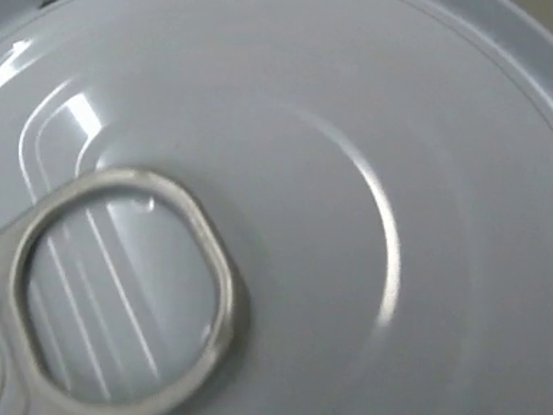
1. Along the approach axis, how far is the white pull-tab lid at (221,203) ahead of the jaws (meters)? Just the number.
0.030
